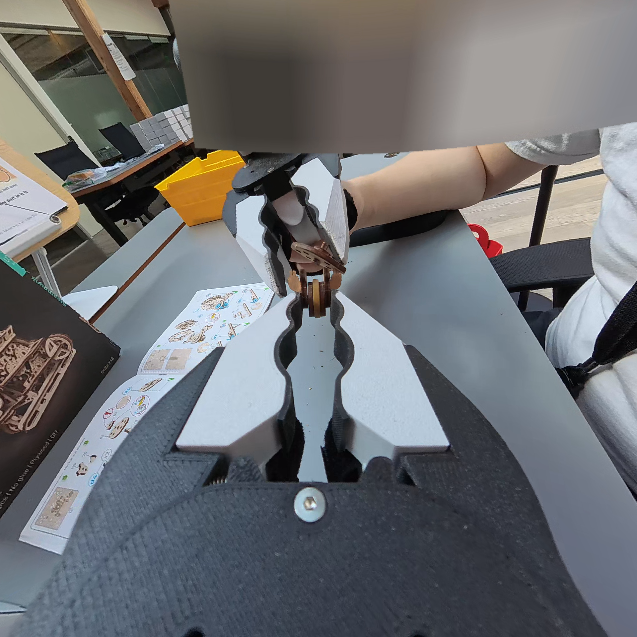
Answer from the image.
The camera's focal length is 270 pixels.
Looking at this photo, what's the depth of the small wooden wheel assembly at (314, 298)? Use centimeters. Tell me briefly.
Depth: 13.5 cm.
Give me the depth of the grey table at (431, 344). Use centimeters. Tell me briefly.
I'd estimate 23.6 cm.
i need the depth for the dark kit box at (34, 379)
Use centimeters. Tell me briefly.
Close to 26.4 cm.
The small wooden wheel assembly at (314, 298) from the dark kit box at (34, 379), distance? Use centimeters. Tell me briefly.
It's about 31.5 cm.
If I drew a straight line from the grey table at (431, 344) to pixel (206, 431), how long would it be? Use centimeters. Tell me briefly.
Estimated: 21.2 cm.
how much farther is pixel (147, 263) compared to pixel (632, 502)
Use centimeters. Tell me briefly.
My estimate is 42.2 cm.
